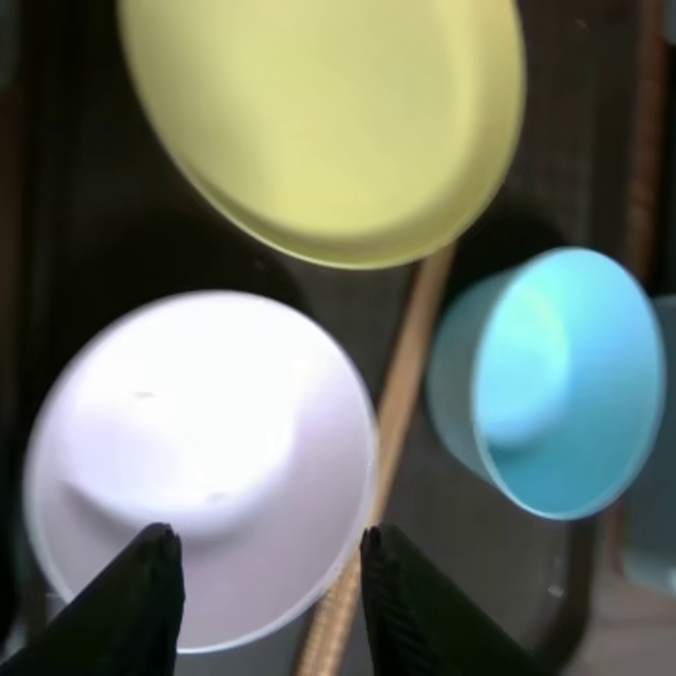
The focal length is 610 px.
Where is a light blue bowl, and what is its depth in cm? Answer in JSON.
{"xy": [545, 376], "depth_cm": 31.7}
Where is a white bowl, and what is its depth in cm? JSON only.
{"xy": [207, 423], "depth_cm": 24.5}
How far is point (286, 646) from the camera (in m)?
0.265
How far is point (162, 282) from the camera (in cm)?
23.7
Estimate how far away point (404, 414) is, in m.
0.286
